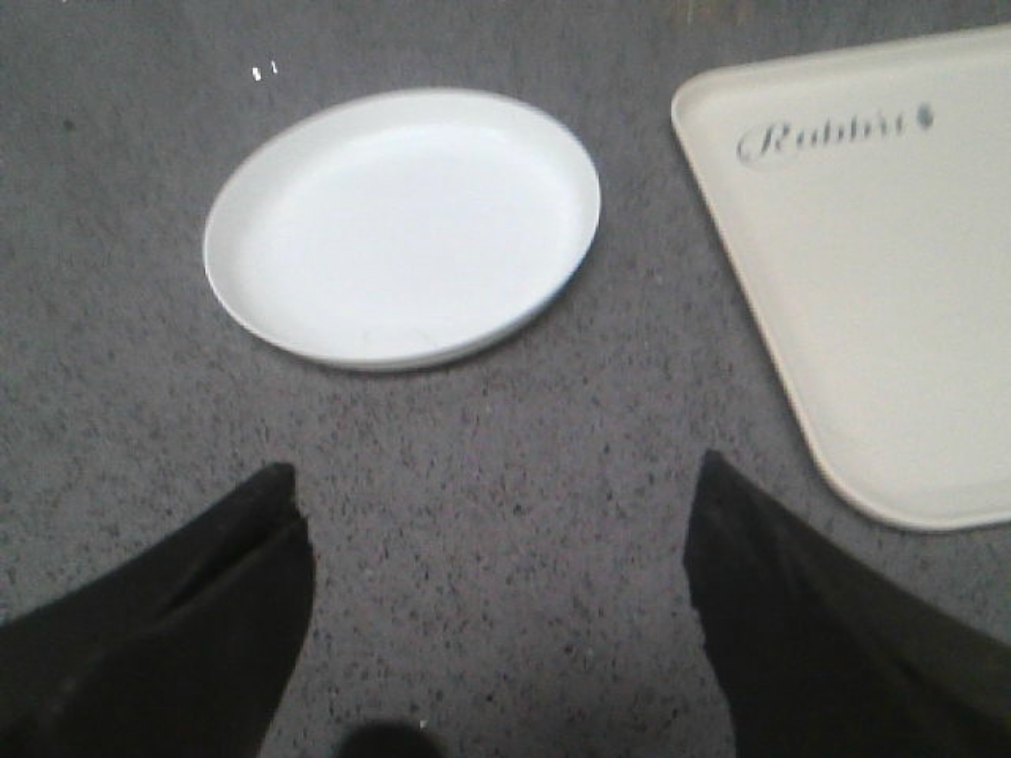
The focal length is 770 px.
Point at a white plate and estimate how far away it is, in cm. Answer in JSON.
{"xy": [408, 225], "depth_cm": 38.1}
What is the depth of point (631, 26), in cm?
47.3
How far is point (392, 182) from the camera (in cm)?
40.2
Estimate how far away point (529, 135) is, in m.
0.396
